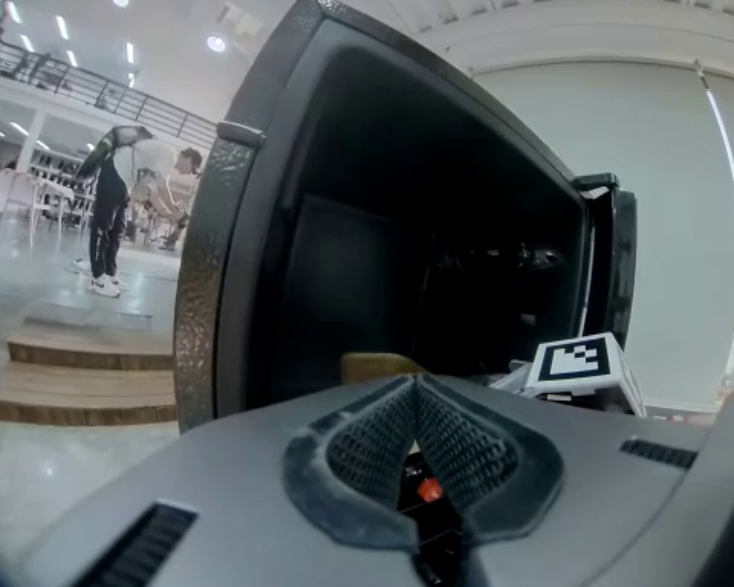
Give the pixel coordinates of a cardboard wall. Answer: no cardboard wall in this image
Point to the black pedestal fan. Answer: not in the image
